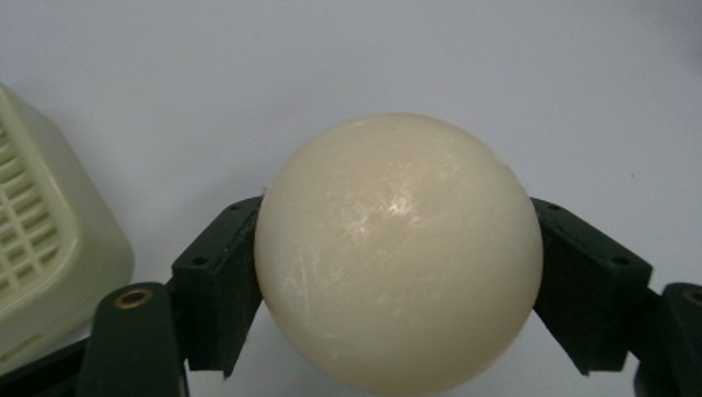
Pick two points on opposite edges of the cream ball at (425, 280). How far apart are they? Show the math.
True span ≈ 6.0 cm
Endpoints: (296, 151), (499, 354)
Span in the image = √((499 − 296)² + (354 − 151)²) = 287 px
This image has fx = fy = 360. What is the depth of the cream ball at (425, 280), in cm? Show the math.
Depth = focal length × true span ÷ span in the image = 360 × 6.0 ÷ 287 = 7.5 cm
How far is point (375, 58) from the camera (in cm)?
21.0
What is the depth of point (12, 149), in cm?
15.7
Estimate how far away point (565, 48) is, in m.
0.217
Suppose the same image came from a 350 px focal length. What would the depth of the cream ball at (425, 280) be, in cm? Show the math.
Depth = focal length × true span ÷ span in the image = 350 × 6.0 ÷ 287 = 7.3 cm
